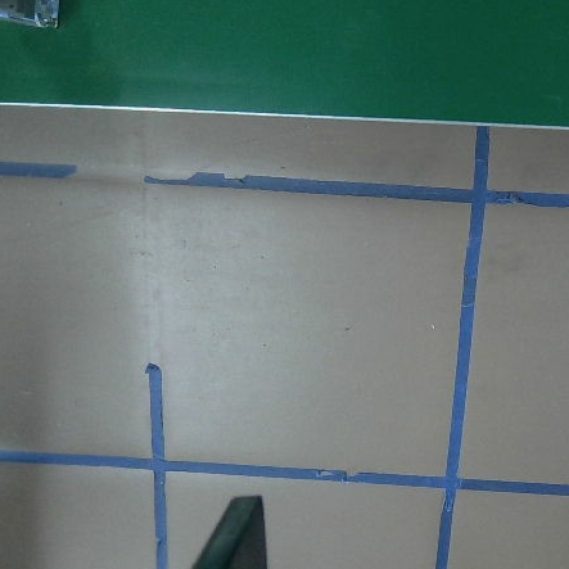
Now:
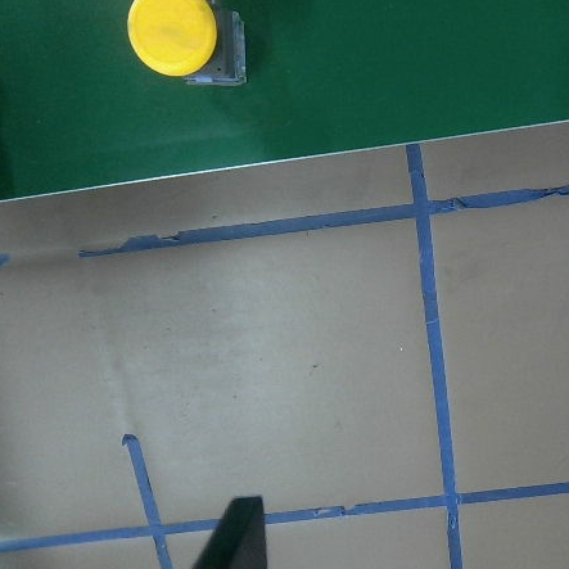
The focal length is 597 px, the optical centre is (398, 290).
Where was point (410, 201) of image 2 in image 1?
[470, 186]
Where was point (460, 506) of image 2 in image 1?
[458, 491]
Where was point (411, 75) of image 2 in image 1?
[508, 62]
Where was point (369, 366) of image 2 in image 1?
[399, 338]
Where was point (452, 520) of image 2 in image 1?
[448, 504]
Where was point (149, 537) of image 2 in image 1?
[150, 471]
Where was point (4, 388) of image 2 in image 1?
[41, 297]
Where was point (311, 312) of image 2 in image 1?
[355, 276]
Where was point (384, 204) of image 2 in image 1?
[445, 185]
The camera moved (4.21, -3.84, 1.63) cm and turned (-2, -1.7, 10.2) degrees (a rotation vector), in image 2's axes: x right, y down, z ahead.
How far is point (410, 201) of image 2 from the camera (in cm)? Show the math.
In image 1: (470, 186)
Lens distortion: small
Without the rotation = (470, 186) rotated by (2, 1.7, -10.2) degrees = (467, 151)
Parallax in x = 467 - 410 = 57 px
Pixels from centre = 467 - 398 = 69 px
Depth = (focal length × move right - pixels from centre × move ahead) / parallax = (597 × 4.21 - 69 × 1.63) / 57 = (2513.37 - 112.47) / 57 = 2400.9 / 57 = 42.1 cm
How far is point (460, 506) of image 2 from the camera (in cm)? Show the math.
In image 1: (458, 491)
Lens distortion: small
Without the rotation = (458, 491) rotated by (2, 1.7, -10.2) degrees = (508, 454)
Parallax in y = 454 - 506 = -52 px
Pixels from centre = 454 - 290 = 164 px
Depth = (focal length × move down - pixels from centre × move ahead) / parallax = (597 × (-3.84) - 164 × 1.63) / (-52) = (-2292.48 - 267.32) / (-52) = -2559.8 / (-52) = 49.2 cm
